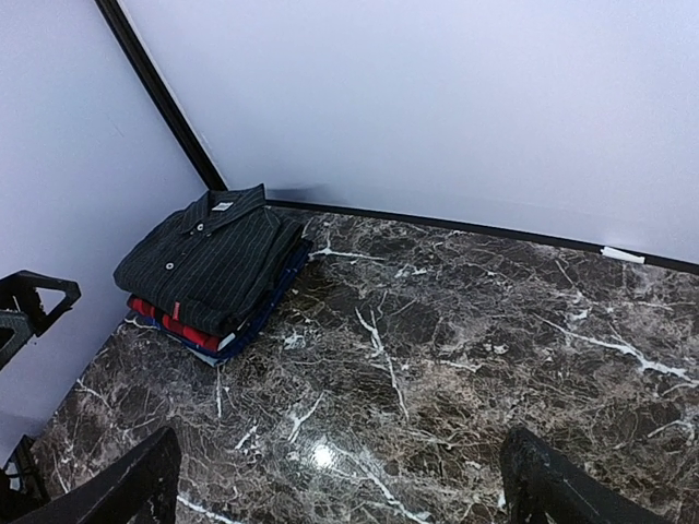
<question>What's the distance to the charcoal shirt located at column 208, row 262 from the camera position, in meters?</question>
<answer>Approximately 0.511 meters</answer>
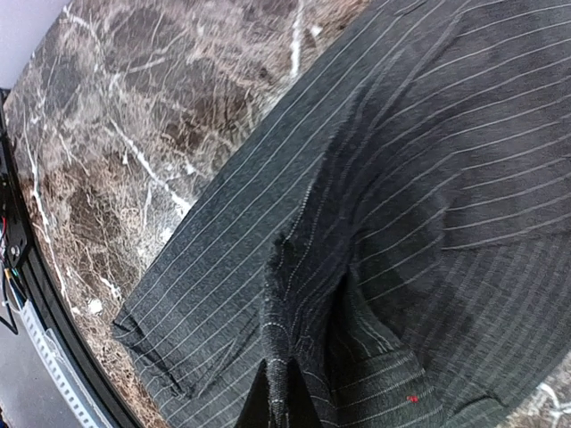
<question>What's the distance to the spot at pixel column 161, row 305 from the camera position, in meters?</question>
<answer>Approximately 0.222 meters</answer>
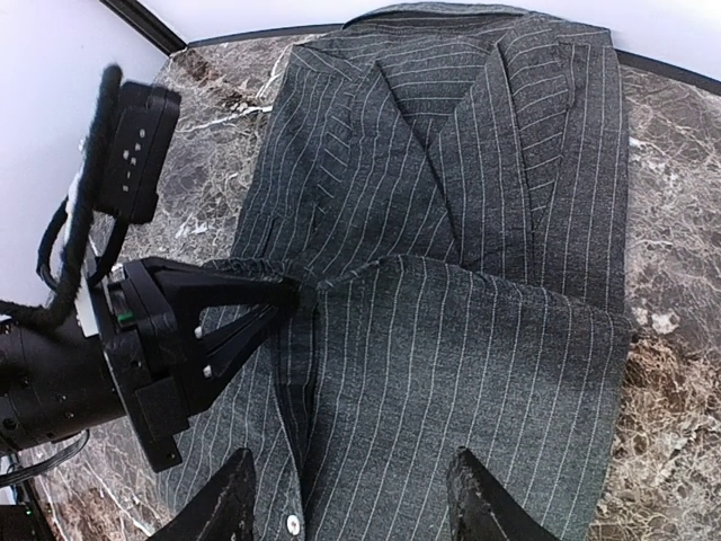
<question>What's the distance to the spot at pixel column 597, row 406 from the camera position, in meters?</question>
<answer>Approximately 0.141 meters</answer>
